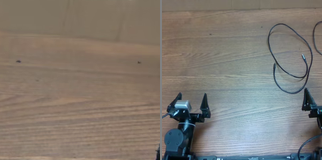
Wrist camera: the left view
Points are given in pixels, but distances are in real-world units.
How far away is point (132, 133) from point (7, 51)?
285 millimetres

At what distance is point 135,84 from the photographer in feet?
1.662

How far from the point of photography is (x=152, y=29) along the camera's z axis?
0.690 m

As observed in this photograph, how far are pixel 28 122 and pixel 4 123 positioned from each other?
3.3cm

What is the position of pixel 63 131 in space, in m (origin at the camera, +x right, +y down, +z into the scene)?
(-0.023, 0.070, 0.354)

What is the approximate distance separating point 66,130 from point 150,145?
11.5 centimetres

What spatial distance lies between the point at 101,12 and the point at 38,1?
156 mm

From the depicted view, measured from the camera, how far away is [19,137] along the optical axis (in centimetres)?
32.5

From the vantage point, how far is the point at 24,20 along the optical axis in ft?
1.940

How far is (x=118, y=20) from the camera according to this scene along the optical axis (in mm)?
653

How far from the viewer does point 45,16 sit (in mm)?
600

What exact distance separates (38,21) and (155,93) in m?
0.303

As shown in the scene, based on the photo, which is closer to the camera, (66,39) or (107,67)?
(107,67)

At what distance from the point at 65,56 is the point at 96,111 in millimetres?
174

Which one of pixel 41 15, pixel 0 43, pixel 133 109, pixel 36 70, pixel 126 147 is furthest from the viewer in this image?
pixel 41 15

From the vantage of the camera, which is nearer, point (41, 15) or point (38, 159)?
point (38, 159)

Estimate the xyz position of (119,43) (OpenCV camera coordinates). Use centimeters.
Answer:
(9.4, -9.2, 66.4)

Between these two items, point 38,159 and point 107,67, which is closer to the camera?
point 38,159

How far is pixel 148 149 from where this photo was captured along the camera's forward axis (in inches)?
14.46

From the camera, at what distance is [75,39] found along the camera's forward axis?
628mm

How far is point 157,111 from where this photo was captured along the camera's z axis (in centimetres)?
45.0

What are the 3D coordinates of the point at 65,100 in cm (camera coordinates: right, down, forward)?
(-2.5, 3.2, 41.4)

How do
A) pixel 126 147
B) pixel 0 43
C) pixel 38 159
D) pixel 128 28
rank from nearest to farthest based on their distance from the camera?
pixel 38 159 → pixel 126 147 → pixel 0 43 → pixel 128 28
